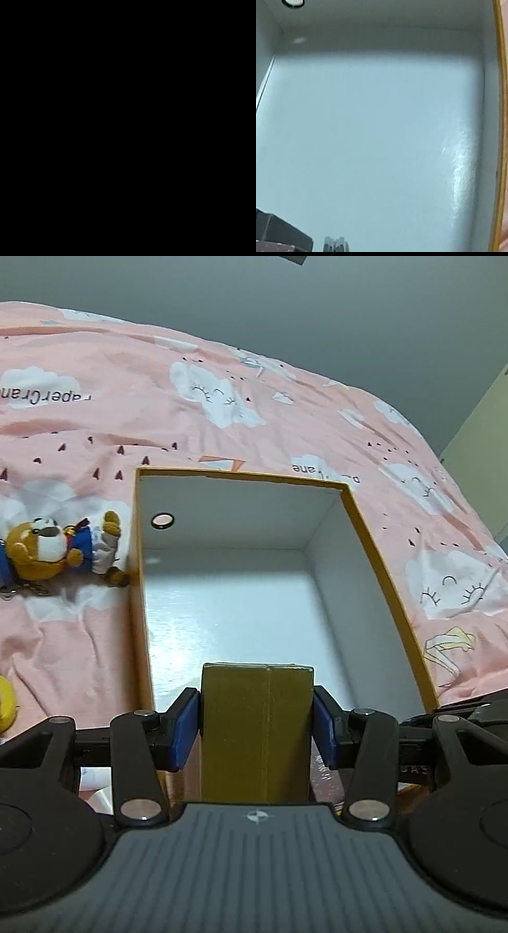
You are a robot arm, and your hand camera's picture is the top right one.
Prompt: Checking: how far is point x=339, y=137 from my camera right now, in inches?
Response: 11 inches.

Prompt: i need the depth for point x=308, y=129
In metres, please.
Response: 0.29 metres.

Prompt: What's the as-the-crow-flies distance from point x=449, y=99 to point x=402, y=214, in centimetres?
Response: 11 centimetres.

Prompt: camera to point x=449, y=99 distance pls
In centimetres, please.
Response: 28 centimetres.

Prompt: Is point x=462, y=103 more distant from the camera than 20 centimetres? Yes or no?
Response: Yes.

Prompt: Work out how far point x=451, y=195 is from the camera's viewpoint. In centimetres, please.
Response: 24 centimetres.

